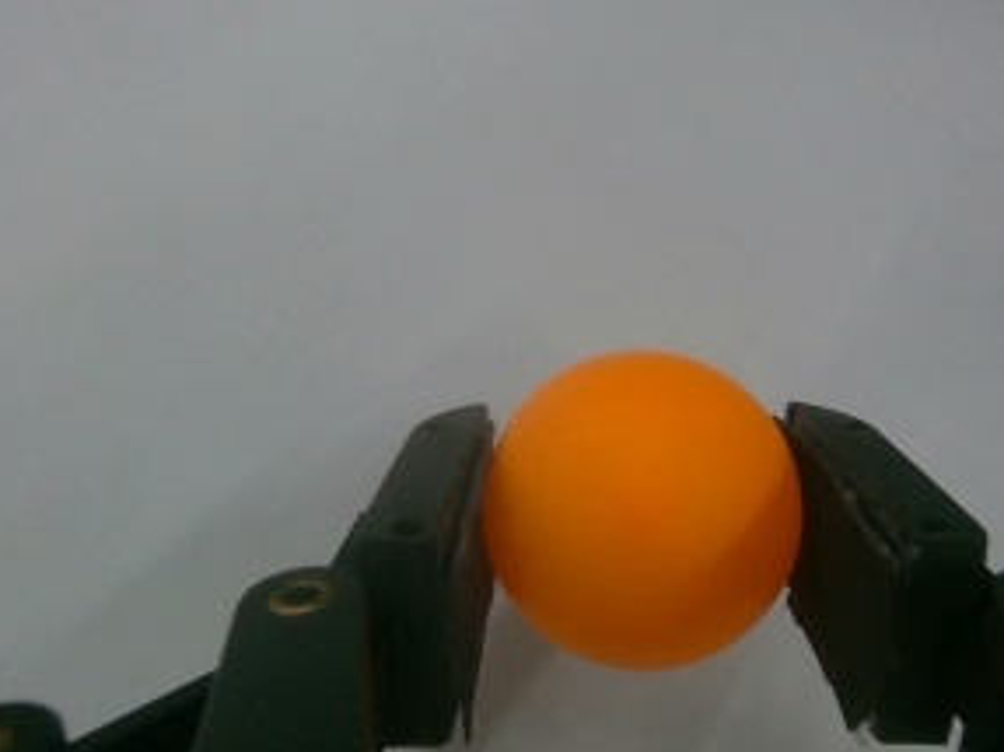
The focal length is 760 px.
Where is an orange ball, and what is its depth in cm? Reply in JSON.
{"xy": [641, 484], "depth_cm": 7.0}
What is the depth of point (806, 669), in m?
0.136
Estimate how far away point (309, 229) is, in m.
0.167
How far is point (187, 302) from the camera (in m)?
0.151
